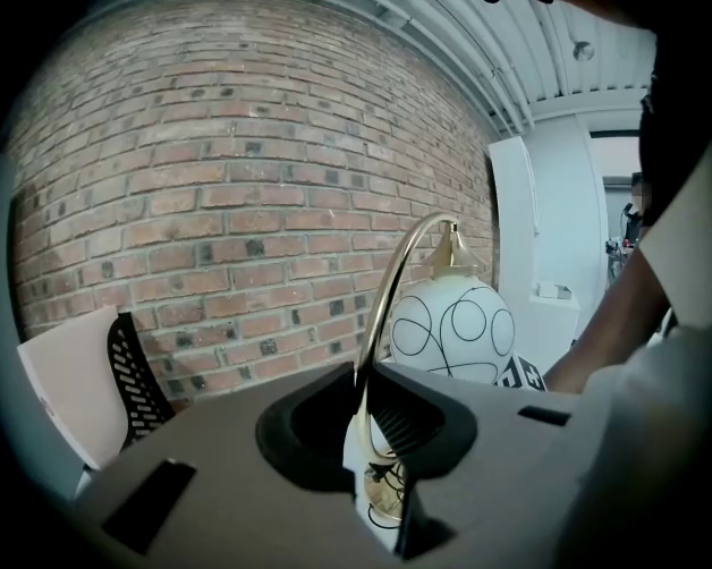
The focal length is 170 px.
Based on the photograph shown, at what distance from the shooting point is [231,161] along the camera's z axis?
0.276 meters

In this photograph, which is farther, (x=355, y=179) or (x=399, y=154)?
(x=399, y=154)

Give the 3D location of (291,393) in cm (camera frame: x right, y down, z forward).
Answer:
(-2.9, 4.9, 6.6)

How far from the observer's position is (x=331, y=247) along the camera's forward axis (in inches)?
16.97

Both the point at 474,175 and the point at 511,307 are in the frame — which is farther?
the point at 511,307

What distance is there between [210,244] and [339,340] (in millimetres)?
401

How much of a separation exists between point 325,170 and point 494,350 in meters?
0.486

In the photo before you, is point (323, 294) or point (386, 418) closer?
point (386, 418)

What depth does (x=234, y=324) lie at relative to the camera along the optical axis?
331 mm

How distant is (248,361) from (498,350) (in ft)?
1.520

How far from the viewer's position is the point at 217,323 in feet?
1.021

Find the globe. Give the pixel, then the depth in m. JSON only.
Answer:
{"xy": [450, 328], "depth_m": 0.129}

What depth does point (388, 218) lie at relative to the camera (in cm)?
51.4

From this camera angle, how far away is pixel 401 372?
3.52 inches

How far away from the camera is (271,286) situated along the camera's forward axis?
0.367 meters

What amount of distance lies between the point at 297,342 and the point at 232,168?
44.0cm

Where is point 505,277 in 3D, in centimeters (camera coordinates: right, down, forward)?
(108.1, -5.0, 101.0)

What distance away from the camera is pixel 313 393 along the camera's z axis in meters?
0.068
